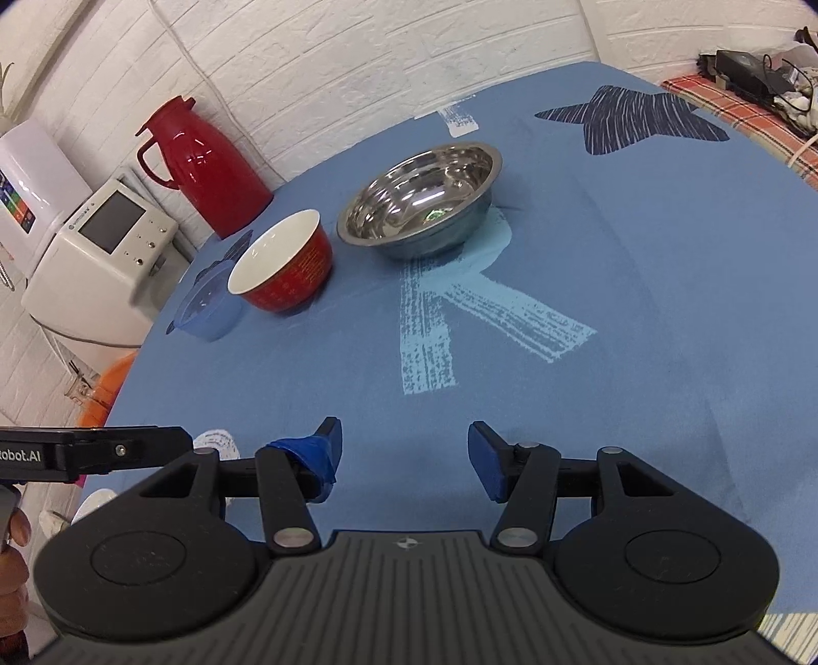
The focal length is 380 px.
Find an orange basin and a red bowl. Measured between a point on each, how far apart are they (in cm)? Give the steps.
Orange basin: at (110, 389), depth ~ 71.7 cm
Red bowl: at (283, 271), depth ~ 29.6 cm
Difference across the image ~ 65.6 cm
Depth difference = 71.7 - 29.6 = 42.1 cm
Total distance = sqrt(difference across the image**2 + depth difference**2) = sqrt(65.6**2 + 42.1**2) = 77.9 cm
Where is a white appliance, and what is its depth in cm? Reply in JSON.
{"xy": [103, 256], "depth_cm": 56.1}
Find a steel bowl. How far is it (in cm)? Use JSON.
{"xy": [424, 205], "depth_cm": 33.2}
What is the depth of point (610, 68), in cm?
43.1
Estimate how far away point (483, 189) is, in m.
0.249
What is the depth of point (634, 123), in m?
0.303
